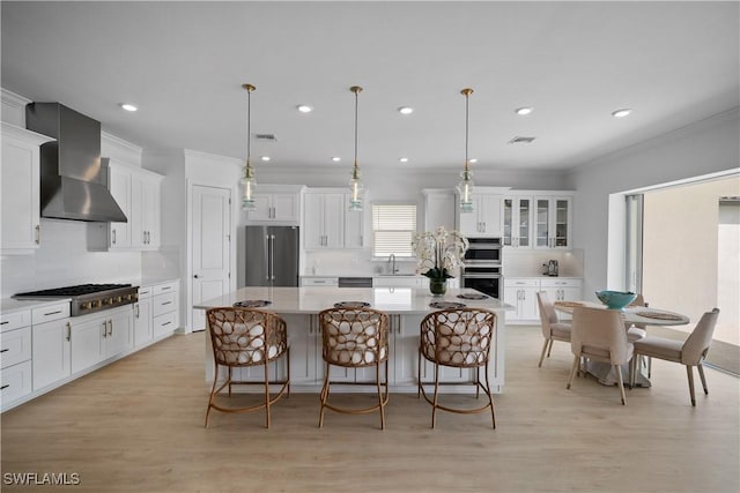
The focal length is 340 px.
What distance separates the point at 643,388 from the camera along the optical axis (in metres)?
3.41

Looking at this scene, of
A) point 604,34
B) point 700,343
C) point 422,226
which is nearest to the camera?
point 604,34

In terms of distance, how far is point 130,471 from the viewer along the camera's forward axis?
2.14 m

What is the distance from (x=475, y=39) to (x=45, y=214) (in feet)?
13.9

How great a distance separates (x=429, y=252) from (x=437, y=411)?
145 cm

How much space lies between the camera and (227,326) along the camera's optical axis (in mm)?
2639

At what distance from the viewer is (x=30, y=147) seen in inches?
125

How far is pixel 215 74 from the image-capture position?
2.78 metres

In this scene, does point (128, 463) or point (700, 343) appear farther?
point (700, 343)

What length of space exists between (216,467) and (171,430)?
671 mm

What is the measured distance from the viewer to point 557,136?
4348mm

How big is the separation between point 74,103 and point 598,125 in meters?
5.59

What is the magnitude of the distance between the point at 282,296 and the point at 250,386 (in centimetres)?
87

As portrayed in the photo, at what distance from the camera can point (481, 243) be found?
19.6 ft

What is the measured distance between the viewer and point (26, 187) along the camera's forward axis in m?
3.13

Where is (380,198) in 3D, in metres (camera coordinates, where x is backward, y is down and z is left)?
(-6.37, -0.91, -0.21)

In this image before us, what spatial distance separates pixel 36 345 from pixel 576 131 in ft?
19.7

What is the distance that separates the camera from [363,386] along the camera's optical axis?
3.16 meters

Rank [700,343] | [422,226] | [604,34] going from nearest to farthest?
[604,34] → [700,343] → [422,226]

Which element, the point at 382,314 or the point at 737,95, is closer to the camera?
the point at 382,314

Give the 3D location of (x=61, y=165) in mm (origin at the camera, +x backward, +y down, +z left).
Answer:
(-3521, -837, 3188)

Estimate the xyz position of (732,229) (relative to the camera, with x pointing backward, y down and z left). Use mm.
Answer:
(-4891, -249, -5208)
